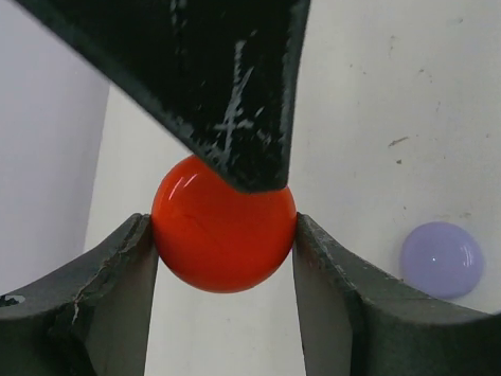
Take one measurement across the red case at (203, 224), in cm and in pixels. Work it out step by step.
Actual size ~ 4.7 cm
Opposite edges: (153, 207), (288, 253)
Size in pixels = sqrt((288 - 153)**2 + (253 - 207)**2) = 143 px
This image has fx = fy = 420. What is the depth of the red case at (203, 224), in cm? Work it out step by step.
Depth = focal length * actual size / size in pixels = 420 * 4.7 / 143 = 13.8 cm
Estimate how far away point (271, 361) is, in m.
0.350
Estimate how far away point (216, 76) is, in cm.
8.2
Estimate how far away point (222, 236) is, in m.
0.133
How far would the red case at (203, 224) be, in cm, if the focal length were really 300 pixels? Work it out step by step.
Depth = focal length * actual size / size in pixels = 300 * 4.7 / 143 = 9.9 cm
